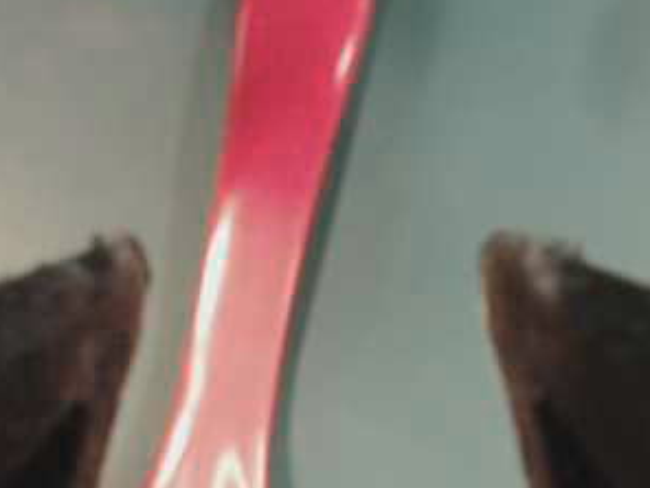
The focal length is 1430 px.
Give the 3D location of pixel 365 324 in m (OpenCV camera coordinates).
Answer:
(0.006, 0.012, 0.211)

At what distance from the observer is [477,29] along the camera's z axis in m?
0.19

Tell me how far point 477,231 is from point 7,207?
0.222 feet

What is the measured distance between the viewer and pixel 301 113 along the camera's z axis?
0.20 metres

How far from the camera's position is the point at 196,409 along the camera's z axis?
214 mm

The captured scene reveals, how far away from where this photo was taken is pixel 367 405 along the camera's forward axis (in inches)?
8.52

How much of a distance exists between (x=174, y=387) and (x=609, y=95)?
7.8 centimetres

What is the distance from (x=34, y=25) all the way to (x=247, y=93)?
0.03 meters

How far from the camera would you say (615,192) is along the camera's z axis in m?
0.20

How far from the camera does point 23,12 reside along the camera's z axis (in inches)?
7.66

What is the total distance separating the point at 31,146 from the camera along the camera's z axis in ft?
0.67

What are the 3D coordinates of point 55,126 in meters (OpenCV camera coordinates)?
(-0.038, -0.017, 0.201)

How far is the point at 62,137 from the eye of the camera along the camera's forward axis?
20.2cm

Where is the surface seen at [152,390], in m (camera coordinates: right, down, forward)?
(-0.026, 0.022, 0.217)

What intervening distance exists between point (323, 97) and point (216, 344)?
0.135 ft

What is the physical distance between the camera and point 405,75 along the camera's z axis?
7.68 inches

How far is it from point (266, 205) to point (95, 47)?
0.03m
